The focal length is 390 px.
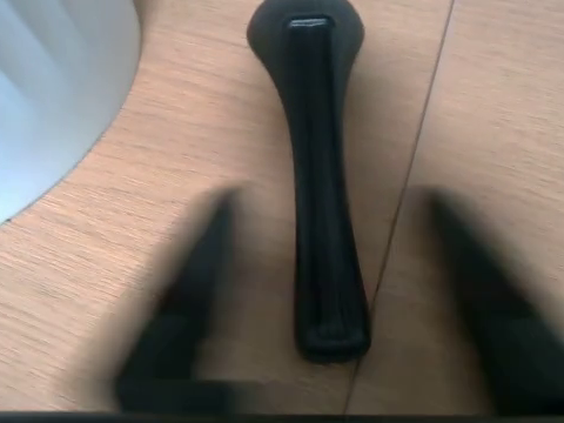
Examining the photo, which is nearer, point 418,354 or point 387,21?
point 418,354

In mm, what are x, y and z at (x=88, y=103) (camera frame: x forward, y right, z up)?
(154, -76, 42)

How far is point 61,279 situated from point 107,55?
89 mm

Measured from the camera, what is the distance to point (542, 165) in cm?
12.9

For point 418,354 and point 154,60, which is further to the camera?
point 154,60

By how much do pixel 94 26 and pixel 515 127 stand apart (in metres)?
0.164

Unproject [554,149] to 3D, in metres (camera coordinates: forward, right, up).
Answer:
(0.130, 0.096, 0.022)

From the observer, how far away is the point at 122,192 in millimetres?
145

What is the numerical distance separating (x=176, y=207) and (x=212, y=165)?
2.0 cm

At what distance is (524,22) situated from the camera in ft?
0.499

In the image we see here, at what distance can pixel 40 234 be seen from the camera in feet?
0.468

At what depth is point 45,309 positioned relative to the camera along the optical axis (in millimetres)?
134

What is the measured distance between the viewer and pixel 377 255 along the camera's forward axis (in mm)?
127

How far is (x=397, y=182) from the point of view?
0.134 meters

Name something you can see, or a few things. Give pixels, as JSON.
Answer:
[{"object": "black handle", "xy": [321, 176]}]

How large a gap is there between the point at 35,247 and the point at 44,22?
0.258ft

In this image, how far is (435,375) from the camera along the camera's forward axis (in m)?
0.113
